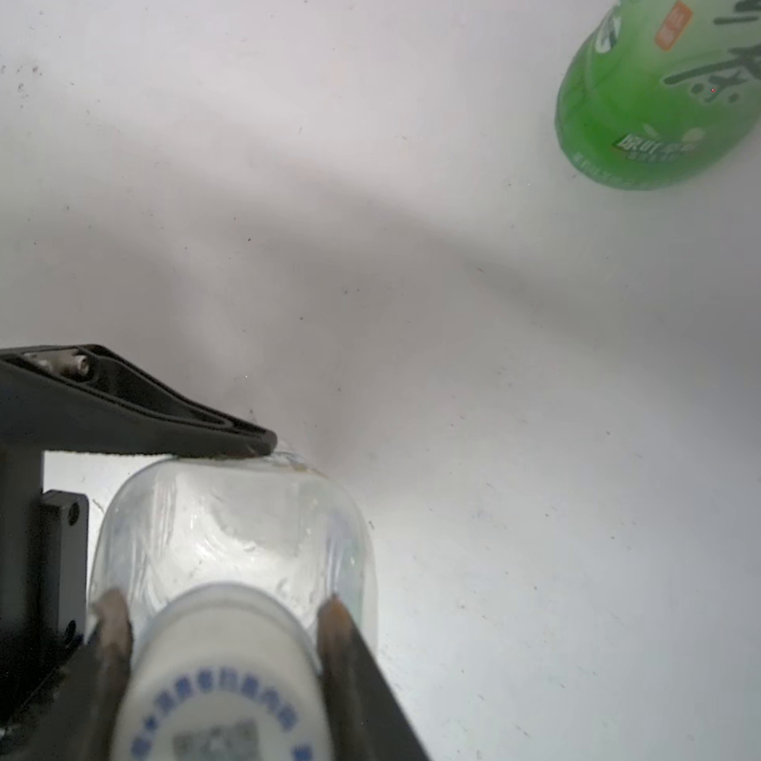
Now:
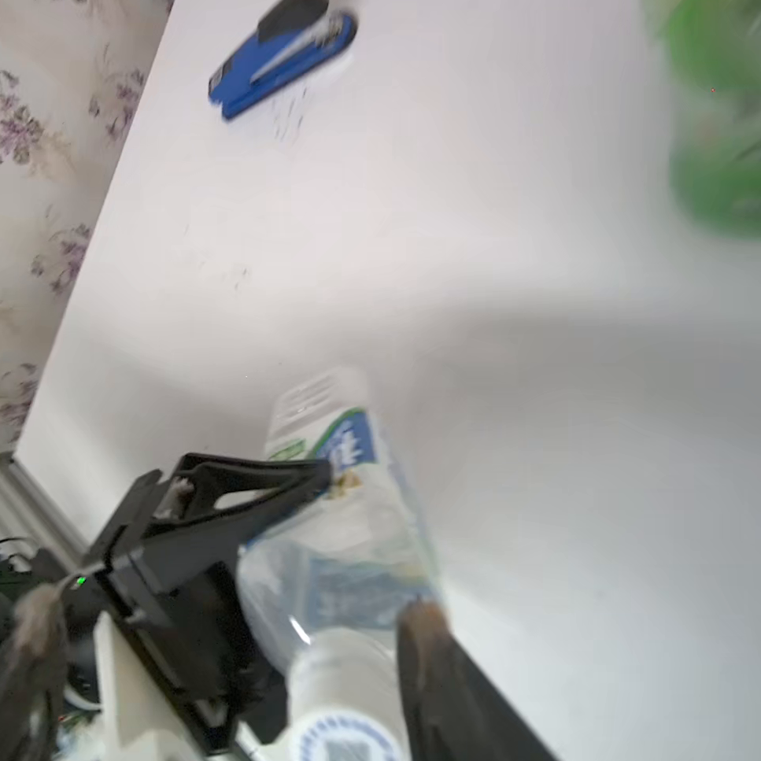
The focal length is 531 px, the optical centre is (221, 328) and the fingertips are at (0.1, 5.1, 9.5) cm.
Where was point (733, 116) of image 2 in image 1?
[723, 10]
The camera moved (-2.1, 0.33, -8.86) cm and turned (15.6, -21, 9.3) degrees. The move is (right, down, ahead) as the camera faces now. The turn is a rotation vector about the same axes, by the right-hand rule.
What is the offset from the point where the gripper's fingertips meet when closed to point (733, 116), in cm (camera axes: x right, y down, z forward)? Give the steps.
Same point in image 1: (723, 10)
Lens distortion: small
Without the rotation = (723, 10) rotated by (-15.6, 21, -9.3) degrees = (1047, -43)
Parallax in x = 1047 - 733 = 314 px
Pixels from centre = 1047 - 221 = 826 px
Depth = (focal length * move right - pixels from centre * move ahead) / parallax = (531 * (-2.1) - 826 * (-8.86)) / 314 = (-1115.1 - (-7318.36)) / 314 = 6203.26 / 314 = 19.8 cm
Right of the camera ≈ 19.2 cm
Down from the camera ≈ -7.4 cm
From the fingertips = (right, down, depth) - fingertips = (19.2, -7.4, 19.8) - (0.1, 5.1, 9.5) = (19.1, -12.5, 10.3) cm
Between the fingers? no
